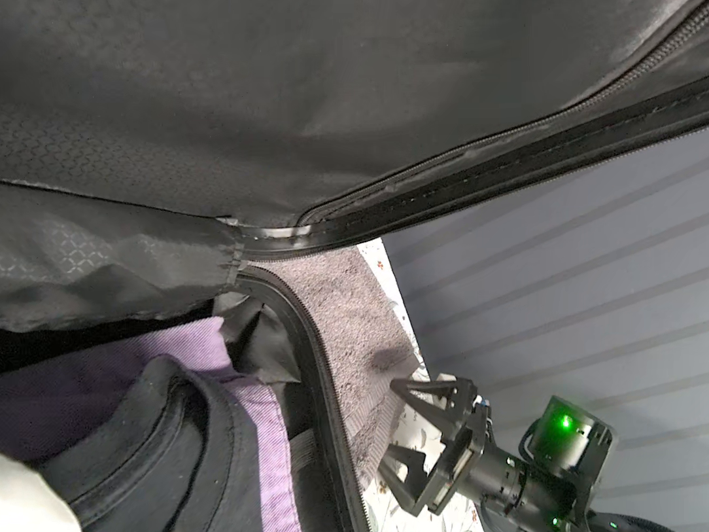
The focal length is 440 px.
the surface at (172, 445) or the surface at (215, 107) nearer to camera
the surface at (215, 107)
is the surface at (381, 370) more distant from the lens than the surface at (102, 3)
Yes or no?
yes
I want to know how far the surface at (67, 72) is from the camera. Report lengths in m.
0.138 meters
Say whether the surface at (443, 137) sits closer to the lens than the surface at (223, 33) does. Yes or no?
no
